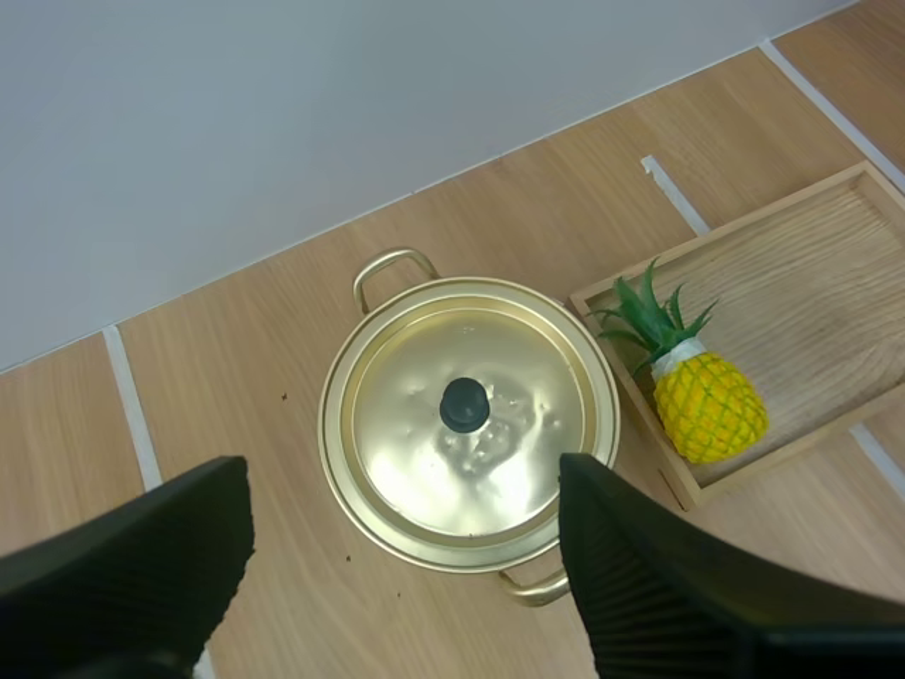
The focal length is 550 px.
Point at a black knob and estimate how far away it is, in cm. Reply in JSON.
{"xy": [464, 403], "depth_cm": 28.9}
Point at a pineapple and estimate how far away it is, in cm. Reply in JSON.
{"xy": [706, 403], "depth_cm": 31.6}
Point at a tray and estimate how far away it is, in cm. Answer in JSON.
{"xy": [835, 241], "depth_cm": 41.1}
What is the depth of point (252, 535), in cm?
11.7
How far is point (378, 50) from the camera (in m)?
0.317
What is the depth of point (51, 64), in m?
0.245
